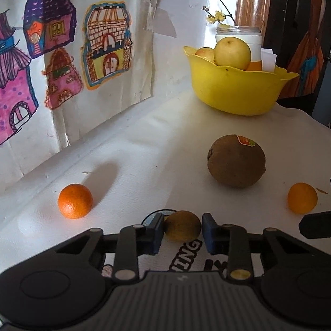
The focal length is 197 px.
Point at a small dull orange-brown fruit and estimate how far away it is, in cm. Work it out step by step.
Location: (182, 225)
Edge pixels: (182, 210), (182, 243)
Size in pixels = 243 - 210 = 33 px
Actual size: about 2.6 cm
Distance from the camera = focal length * actual size / size in pixels = 197 * 2.6 / 33 = 15.5 cm
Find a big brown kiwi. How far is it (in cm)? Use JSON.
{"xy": [236, 160], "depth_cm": 18.5}
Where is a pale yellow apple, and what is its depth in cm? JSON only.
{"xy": [232, 53], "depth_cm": 23.1}
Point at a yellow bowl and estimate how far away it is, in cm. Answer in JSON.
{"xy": [234, 92], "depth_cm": 28.6}
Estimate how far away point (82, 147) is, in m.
0.216
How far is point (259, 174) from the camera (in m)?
0.195
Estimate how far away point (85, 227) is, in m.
0.156
